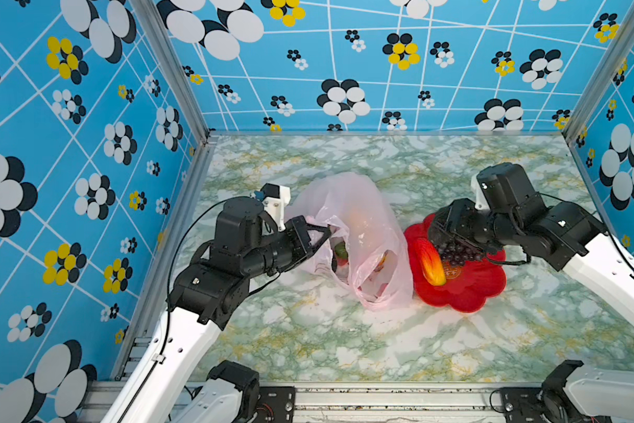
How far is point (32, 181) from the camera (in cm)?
63.7
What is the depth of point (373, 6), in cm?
95.8
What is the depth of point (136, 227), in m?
0.929
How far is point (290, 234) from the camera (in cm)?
62.9
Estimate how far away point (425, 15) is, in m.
0.975
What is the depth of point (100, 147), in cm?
80.8
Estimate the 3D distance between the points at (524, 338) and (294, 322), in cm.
50.8
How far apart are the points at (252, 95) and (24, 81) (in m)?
0.588
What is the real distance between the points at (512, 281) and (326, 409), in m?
0.499
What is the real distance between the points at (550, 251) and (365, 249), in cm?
40.7
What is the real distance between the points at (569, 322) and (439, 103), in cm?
67.8
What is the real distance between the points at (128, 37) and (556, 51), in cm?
108.2
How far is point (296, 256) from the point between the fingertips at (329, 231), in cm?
10.4
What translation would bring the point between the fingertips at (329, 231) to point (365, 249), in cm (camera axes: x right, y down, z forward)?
6.8, 5.6, 10.5
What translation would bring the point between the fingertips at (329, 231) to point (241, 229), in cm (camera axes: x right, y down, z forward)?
-10.5, -3.3, -18.6
